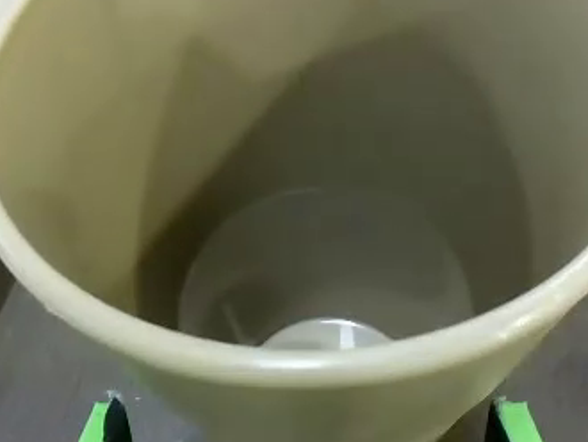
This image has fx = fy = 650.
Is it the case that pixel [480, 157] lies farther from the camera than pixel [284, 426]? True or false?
True

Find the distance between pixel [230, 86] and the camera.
About 117 mm

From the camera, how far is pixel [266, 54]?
About 115 mm

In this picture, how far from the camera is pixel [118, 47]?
About 103 mm

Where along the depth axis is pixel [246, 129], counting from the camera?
About 124 mm

